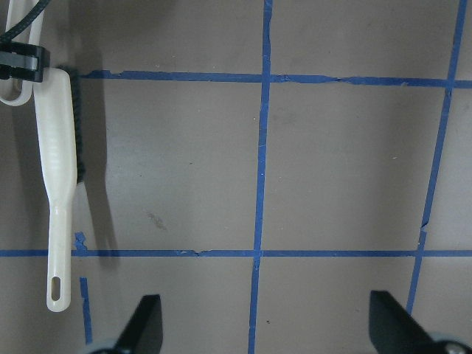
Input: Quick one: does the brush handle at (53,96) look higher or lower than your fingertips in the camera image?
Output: higher
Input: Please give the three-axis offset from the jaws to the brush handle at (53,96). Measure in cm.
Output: 21.1cm to the left / 12.1cm up / 22.3cm forward
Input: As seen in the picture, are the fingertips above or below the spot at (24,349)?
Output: above
